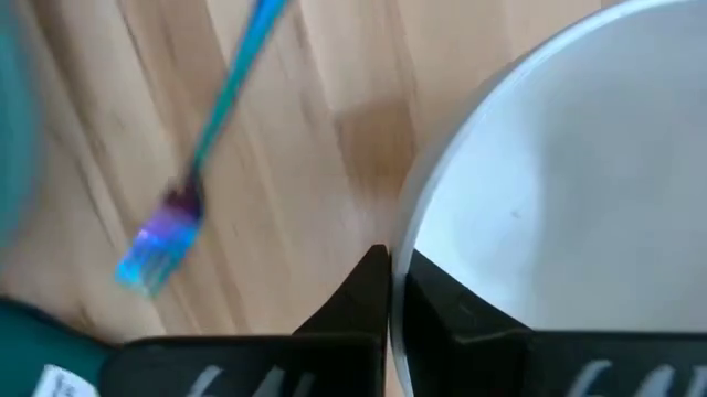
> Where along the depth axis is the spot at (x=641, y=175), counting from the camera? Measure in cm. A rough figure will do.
13
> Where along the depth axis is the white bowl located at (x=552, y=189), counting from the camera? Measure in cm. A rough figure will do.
13
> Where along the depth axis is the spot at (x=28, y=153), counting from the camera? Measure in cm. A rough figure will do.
19
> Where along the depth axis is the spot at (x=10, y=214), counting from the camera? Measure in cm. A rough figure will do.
19
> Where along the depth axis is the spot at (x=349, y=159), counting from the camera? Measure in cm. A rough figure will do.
18
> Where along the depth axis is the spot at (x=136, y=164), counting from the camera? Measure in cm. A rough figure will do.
19
